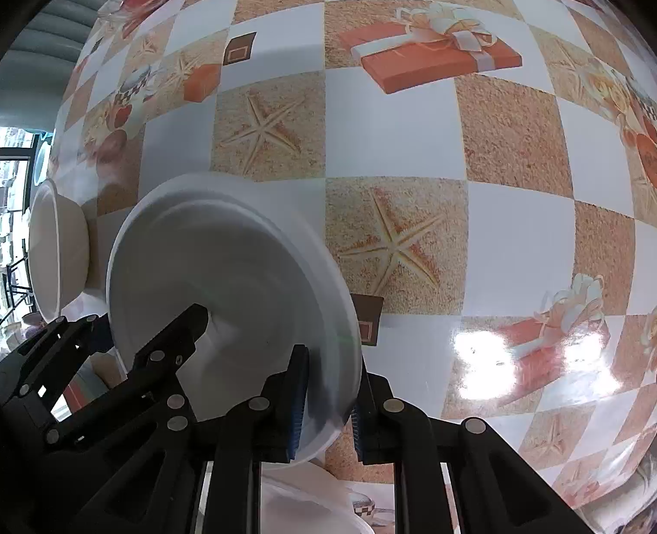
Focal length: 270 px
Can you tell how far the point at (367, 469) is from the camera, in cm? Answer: approximately 14.7 centimetres
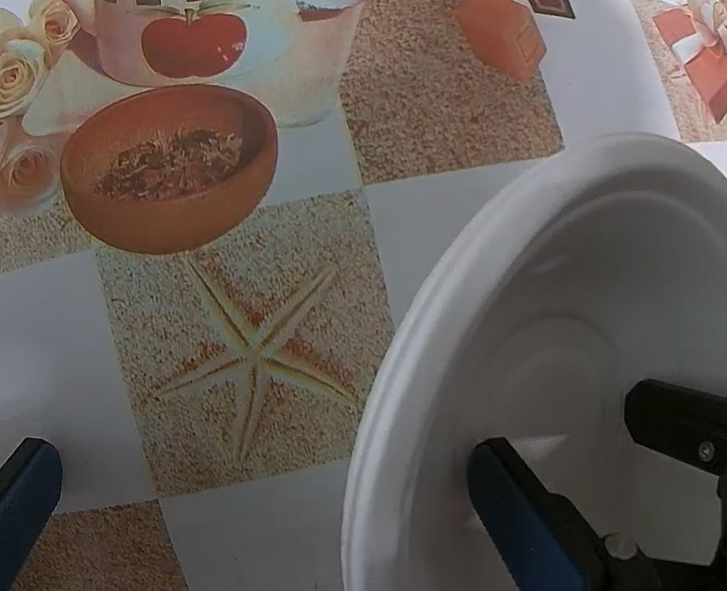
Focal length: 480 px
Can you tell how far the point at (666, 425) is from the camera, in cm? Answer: approximately 11.2 centimetres
